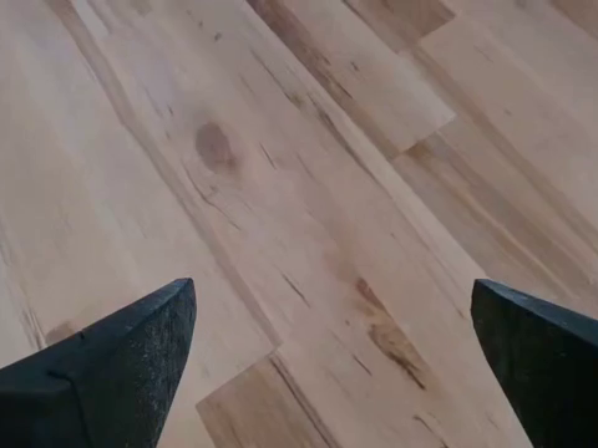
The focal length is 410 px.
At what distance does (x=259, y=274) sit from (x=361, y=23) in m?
0.153

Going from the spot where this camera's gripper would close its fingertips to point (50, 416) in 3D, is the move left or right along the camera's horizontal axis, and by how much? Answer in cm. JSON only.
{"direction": "left", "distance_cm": 4.2}

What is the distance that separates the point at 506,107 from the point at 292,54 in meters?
0.115

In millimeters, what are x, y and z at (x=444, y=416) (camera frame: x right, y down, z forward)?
(57, 75, 158)

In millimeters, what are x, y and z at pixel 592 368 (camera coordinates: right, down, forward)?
(50, 25, 69)

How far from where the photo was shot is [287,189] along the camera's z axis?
196 millimetres

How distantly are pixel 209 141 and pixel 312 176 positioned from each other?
0.187 ft

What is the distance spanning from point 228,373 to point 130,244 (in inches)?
3.06

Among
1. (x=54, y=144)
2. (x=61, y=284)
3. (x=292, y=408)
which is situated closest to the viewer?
(x=292, y=408)

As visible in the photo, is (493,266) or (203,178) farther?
(203,178)

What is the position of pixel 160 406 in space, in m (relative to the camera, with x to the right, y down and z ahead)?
(-0.029, 0.039, 0.085)

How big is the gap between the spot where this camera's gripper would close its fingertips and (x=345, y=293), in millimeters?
70

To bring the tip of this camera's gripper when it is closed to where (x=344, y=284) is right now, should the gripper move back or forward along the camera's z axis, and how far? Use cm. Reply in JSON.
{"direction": "forward", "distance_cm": 6.9}

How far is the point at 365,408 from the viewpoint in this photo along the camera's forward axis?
0.528 ft

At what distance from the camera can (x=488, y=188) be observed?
7.42 inches

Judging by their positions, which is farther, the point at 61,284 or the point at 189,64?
the point at 189,64

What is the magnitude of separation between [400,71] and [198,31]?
11.9 centimetres

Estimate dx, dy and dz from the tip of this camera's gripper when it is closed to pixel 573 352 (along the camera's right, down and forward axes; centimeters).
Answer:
(4.0, 0.5, -3.6)

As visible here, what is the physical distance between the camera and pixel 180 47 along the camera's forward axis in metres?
0.233

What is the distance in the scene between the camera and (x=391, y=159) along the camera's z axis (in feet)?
0.647

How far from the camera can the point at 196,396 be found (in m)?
0.168

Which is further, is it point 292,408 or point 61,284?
point 61,284

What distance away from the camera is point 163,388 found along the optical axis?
87 millimetres

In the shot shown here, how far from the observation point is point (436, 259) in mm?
179

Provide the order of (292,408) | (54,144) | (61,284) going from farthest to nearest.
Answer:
(54,144) > (61,284) > (292,408)

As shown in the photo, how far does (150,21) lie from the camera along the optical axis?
24.1 cm

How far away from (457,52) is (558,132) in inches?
2.58
